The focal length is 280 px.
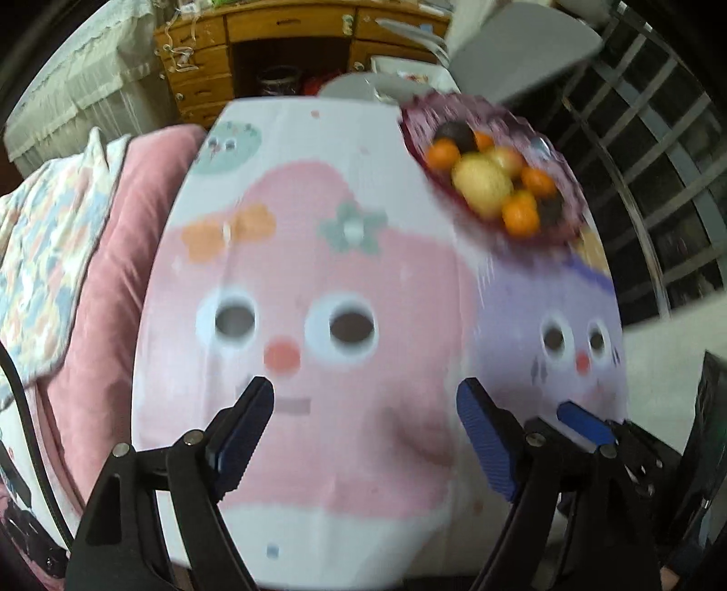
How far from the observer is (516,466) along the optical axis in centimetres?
6.3

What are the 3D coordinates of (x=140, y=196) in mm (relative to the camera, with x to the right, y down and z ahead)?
(-456, -230, 409)

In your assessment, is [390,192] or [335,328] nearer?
[335,328]

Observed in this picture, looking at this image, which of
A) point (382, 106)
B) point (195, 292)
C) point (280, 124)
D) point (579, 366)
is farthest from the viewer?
point (382, 106)

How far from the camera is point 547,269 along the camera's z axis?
311 mm

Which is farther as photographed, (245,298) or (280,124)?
(280,124)

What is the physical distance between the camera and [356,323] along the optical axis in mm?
259

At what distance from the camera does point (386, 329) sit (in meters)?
0.261

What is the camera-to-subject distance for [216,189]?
11.21 inches

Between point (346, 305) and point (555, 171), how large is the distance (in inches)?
14.43

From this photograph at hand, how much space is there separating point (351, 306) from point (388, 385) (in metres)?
0.081

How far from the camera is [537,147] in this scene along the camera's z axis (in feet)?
1.039

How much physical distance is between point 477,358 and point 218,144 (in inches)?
16.73

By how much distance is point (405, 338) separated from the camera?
10.28 inches

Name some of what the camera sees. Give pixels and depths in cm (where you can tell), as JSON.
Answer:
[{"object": "cartoon cloth", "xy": [318, 282], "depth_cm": 26.7}, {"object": "large yellow fruit", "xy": [483, 184], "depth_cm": 24.7}, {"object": "pink quilted bed", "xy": [91, 273]}, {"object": "dark window grille", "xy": [659, 159]}, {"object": "purple scalloped glass bowl", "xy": [568, 182]}]

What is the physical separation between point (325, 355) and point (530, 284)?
0.837ft

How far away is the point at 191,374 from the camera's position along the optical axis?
0.225m

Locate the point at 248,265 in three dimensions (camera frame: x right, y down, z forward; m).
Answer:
(-0.113, -0.043, 0.263)
